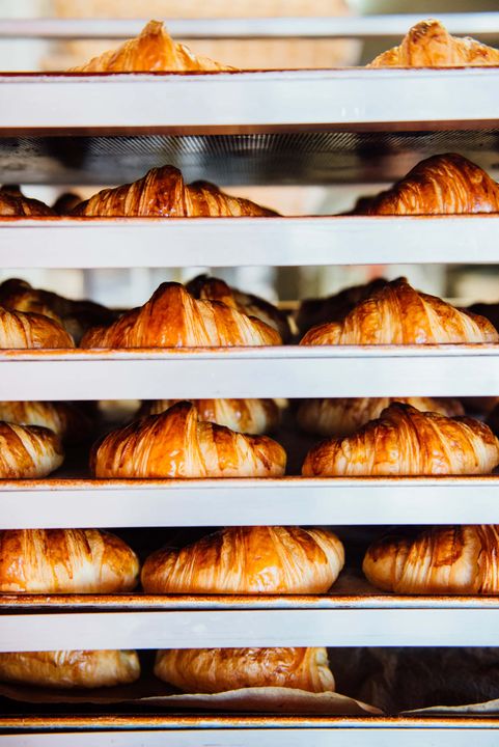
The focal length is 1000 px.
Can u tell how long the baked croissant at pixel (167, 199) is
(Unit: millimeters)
140 mm.
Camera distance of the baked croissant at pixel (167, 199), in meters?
0.702 m.
